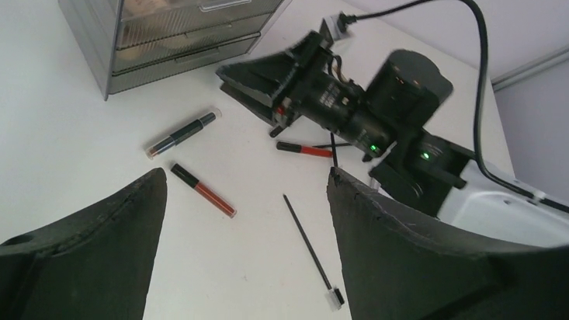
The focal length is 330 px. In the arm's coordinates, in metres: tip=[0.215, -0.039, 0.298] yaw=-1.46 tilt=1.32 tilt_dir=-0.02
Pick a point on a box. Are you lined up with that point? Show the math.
Box: at (171, 8)
Where the gripper would land, going straight down: (143, 240)
Error right in the picture ≈ -0.020 m (measured parallel to the ground, though from here the point appears right of the landing spot)
Error up in the picture ≈ 0.210 m
Picture right, in the arm's axes = (cos(yaw), sin(yaw)) = (cos(-1.46), sin(-1.46)) = (0.111, -0.994)
Picture up, in the arm's axes = (-sin(yaw), cos(yaw)) = (0.994, 0.111)
Move = error right × picture right + error up × picture up = -0.020 × (0.111, -0.994) + 0.210 × (0.994, 0.111) = (0.207, 0.043) m
New position = tip + move = (0.215, -0.039) + (0.207, 0.043) = (0.422, 0.004) m
Distance to move = √(0.207² + 0.043²) = 0.211 m
Lined up (within 0.02 m)? 0.211 ≥ 0.02, so no
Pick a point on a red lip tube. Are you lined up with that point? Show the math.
Red lip tube: at (183, 174)
Where the gripper would land, going straight down: (143, 240)
Error right in the picture ≈ 0.040 m
Error up in the picture ≈ 0.082 m
Picture right, in the arm's axes = (cos(yaw), sin(yaw)) = (cos(-1.46), sin(-1.46)) = (0.111, -0.994)
Picture up, in the arm's axes = (-sin(yaw), cos(yaw)) = (0.994, 0.111)
Move = error right × picture right + error up × picture up = 0.040 × (0.111, -0.994) + 0.082 × (0.994, 0.111) = (0.086, -0.031) m
New position = tip + move = (0.215, -0.039) + (0.086, -0.031) = (0.301, -0.070) m
Distance to move = √(0.086² + (-0.031)²) = 0.091 m
Lined up (within 0.02 m)? 0.091 ≥ 0.02, so no
